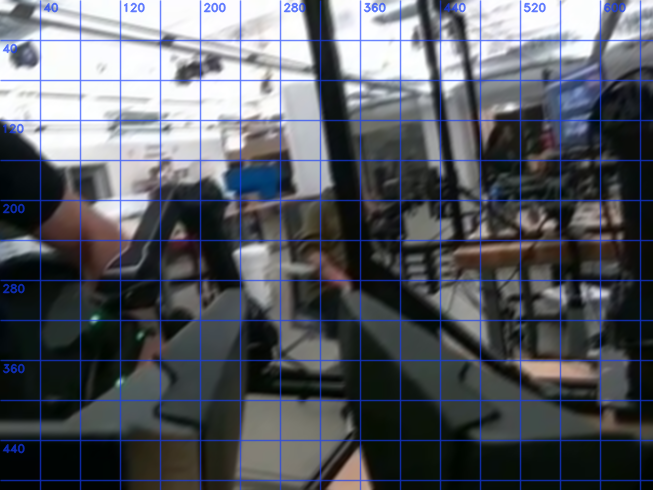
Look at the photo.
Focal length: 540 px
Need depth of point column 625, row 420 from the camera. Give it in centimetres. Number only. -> 73.5
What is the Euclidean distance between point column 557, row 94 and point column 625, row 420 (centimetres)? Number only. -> 297.1
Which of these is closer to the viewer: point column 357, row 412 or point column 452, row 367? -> point column 452, row 367
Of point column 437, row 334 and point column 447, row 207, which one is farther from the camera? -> point column 447, row 207
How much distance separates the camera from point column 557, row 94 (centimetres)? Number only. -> 332.5
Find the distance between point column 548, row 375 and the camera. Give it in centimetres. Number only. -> 87.2
